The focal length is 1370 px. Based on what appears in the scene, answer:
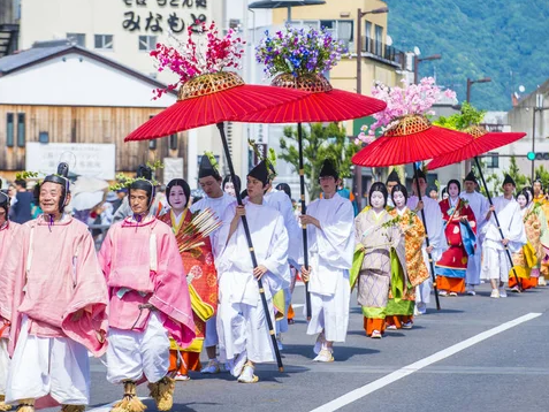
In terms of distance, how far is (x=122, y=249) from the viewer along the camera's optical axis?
10068 millimetres

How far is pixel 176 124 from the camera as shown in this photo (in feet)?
37.2

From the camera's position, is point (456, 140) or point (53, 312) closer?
point (53, 312)

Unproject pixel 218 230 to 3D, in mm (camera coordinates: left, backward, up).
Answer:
(510, -12386, -224)

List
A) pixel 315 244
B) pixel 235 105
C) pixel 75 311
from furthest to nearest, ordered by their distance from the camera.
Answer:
pixel 315 244, pixel 235 105, pixel 75 311

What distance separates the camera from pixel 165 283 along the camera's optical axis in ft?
33.1

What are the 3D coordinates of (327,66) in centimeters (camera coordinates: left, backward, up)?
(-53, -1365, 139)

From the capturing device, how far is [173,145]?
5715cm

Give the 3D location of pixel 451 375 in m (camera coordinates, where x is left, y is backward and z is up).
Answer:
(-1.61, -12.47, -1.55)

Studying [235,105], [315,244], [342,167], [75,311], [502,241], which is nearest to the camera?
[75,311]

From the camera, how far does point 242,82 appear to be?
12014 mm

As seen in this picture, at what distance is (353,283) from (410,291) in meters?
1.27

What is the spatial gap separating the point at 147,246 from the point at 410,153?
7560 mm

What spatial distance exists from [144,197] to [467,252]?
43.0ft

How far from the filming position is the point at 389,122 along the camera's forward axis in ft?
57.6

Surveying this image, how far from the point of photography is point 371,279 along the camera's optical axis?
16050 millimetres

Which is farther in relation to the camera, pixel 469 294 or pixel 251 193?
pixel 469 294

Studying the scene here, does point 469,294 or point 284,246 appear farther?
point 469,294

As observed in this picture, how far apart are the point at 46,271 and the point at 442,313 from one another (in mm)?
11042

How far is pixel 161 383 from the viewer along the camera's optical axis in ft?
33.7

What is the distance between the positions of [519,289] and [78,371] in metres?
16.0

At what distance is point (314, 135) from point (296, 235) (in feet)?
152

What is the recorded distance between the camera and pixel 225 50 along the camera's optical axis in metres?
12.1
